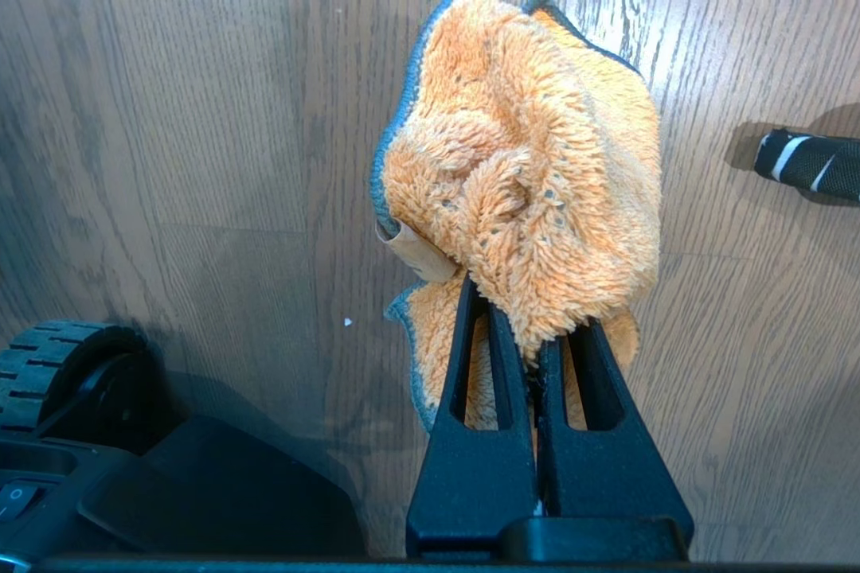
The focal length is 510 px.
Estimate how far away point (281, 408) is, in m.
0.501
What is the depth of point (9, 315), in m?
0.469
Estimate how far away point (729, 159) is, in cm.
39.5
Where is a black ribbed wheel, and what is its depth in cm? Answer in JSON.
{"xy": [40, 371], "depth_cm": 36.4}
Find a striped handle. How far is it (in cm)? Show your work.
Position in the image: (829, 165)
Edges: (829, 194), (837, 138)
Span in the image = sqrt((837 - 829)^2 + (194 - 138)^2) = 57 px
Physical span: about 3.5 cm
Distance from the camera = focal length * physical span / span in the image = 510 * 3.5 / 57 = 31.3 cm
